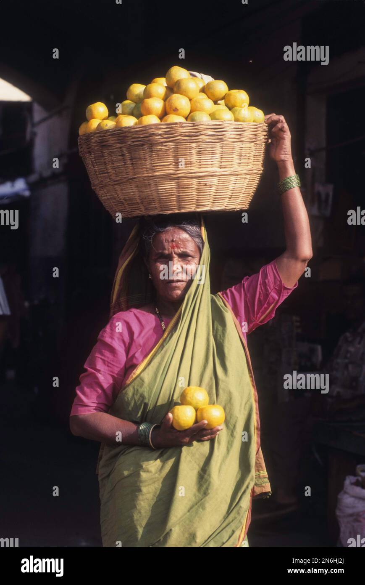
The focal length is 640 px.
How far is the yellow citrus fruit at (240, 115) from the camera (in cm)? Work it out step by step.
Opposite edges: (230, 110), (252, 122)
True size ~ 9.3 cm
Size in pixels = sqrt((252 - 230)**2 + (122 - 110)**2) = 25 px
Depth = focal length * true size / size in pixels = 640 * 9.3 / 25 = 238.1 cm
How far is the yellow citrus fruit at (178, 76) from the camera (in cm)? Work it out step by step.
Opposite edges: (167, 85), (187, 70)
True size ~ 10.0 cm
Size in pixels = sqrt((187 - 167)**2 + (85 - 70)**2) = 25 px
Depth = focal length * true size / size in pixels = 640 * 10.0 / 25 = 256.0 cm
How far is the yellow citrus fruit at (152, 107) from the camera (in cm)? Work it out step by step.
Opposite edges: (140, 107), (165, 107)
True size ~ 9.2 cm
Size in pixels = 165 - 140 = 25 px
Depth = focal length * true size / size in pixels = 640 * 9.2 / 25 = 235.5 cm
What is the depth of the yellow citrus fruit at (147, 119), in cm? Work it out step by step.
Opposite edges: (137, 122), (160, 119)
True size ~ 8.5 cm
Size in pixels = sqrt((160 - 137)**2 + (122 - 119)**2) = 23 px
Depth = focal length * true size / size in pixels = 640 * 8.5 / 23 = 236.5 cm
